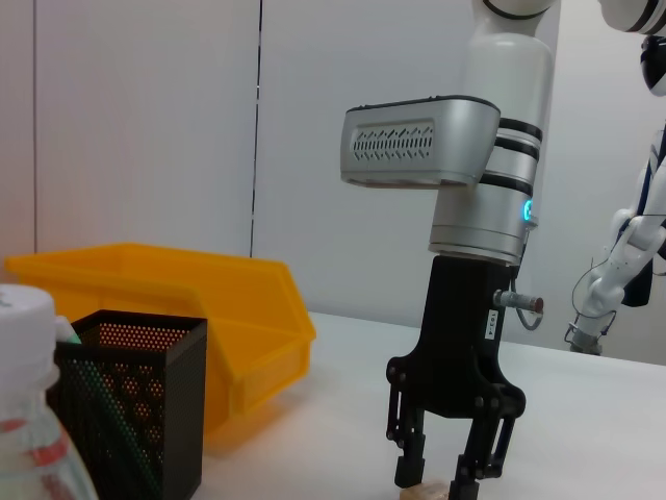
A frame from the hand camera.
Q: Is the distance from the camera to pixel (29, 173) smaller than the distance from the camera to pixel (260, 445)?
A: No.
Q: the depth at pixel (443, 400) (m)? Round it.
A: Around 0.37 m.
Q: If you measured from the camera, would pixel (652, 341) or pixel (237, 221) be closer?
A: Pixel (237, 221).
